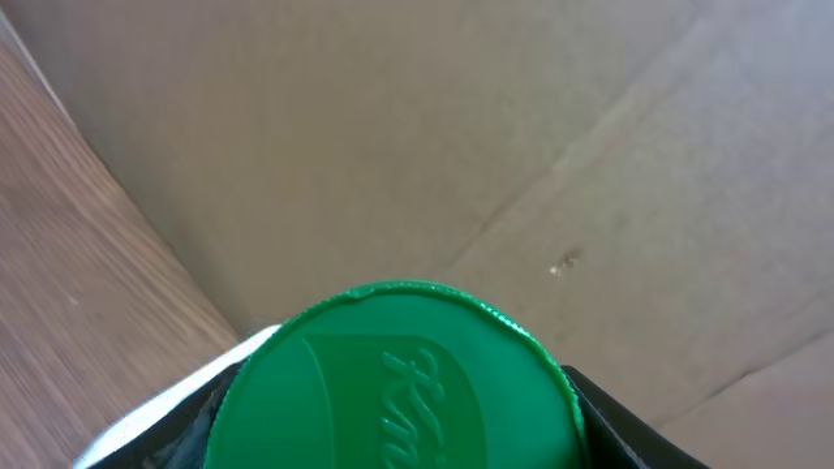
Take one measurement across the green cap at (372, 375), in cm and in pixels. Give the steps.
True size ≈ 5.6 cm
Edges: (239, 375), (564, 375)
Size in the image = 564 − 239 = 325 px
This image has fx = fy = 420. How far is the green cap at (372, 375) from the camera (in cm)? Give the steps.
Distance = focal length × true size ÷ size in the image = 420 × 5.6 ÷ 325 = 7.2 cm
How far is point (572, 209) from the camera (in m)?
0.23
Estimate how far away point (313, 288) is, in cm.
31.7
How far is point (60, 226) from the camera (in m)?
0.31
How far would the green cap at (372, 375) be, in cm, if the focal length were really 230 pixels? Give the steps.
Distance = focal length × true size ÷ size in the image = 230 × 5.6 ÷ 325 = 4.0 cm
